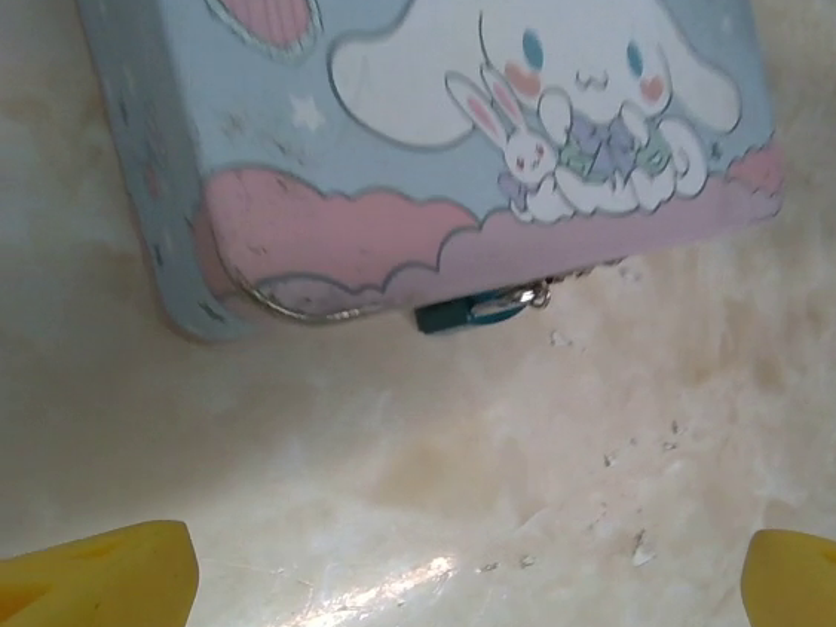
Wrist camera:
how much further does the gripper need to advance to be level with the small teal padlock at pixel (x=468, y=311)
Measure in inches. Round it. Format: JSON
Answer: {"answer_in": 3}
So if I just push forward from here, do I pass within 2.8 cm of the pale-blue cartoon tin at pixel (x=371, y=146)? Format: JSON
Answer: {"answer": false}
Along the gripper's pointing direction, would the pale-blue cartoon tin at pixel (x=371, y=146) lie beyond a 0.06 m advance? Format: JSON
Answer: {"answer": false}
